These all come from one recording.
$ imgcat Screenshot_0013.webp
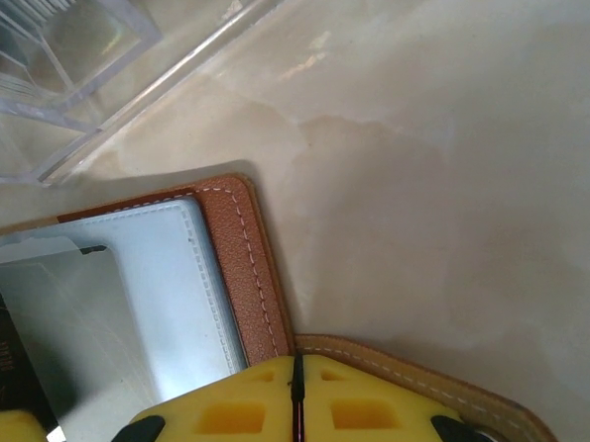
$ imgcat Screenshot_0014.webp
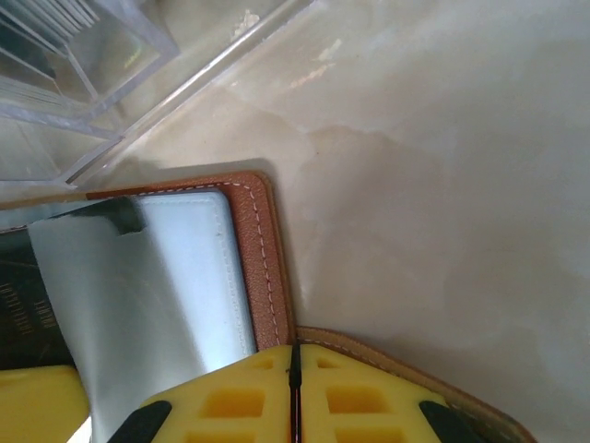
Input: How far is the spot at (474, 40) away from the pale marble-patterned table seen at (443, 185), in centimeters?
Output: About 2.5 centimeters.
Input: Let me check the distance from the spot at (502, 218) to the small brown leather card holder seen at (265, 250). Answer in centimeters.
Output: About 5.0 centimeters.
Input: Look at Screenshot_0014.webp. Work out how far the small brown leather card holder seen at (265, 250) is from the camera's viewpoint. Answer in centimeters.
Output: About 8.6 centimeters.
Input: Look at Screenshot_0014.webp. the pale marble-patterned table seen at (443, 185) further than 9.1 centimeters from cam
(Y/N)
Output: N.
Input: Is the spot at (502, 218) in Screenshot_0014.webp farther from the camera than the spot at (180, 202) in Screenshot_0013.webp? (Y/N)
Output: N.
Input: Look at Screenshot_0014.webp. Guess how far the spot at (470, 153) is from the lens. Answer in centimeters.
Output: About 6.7 centimeters.
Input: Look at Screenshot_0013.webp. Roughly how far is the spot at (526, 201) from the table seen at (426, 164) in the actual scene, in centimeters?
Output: About 1.8 centimeters.
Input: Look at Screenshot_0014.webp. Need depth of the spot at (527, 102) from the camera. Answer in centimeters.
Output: About 6.1 centimeters.
